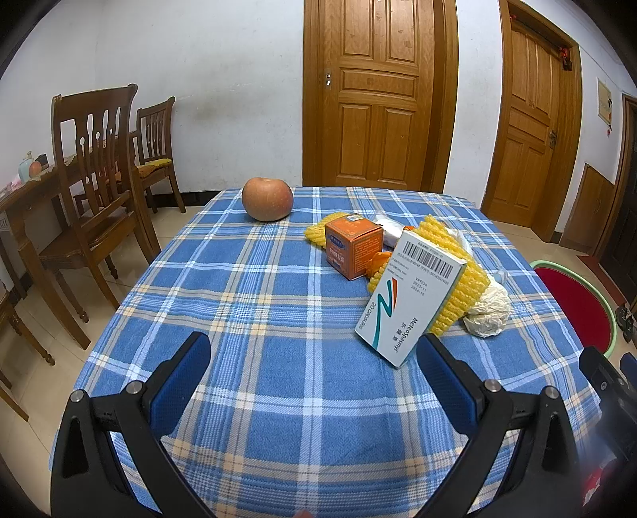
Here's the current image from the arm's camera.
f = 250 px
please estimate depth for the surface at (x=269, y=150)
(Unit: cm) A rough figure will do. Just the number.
149

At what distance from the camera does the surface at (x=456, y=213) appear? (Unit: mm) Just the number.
399

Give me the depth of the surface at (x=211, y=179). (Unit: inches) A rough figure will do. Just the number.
64

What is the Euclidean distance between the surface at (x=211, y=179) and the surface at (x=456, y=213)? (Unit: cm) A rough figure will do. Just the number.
171

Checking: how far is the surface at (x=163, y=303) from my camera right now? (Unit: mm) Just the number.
219

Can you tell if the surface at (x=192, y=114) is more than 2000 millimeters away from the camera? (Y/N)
N

